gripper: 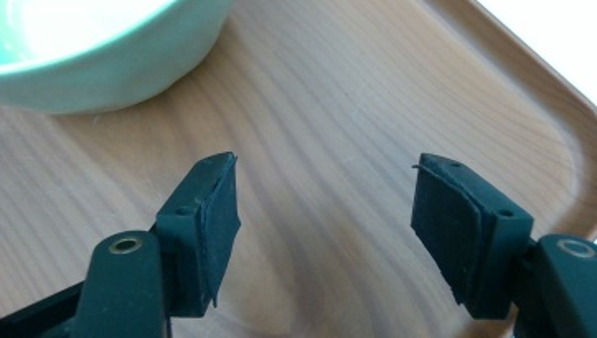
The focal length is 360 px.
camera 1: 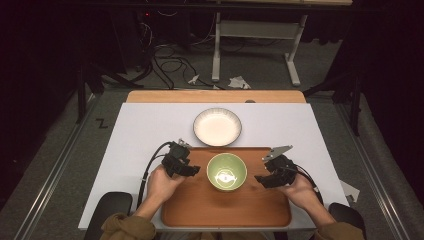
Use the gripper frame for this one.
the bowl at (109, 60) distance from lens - 0.087 m
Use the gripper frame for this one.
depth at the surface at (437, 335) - 0.125 m
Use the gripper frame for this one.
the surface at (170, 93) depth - 0.143 m
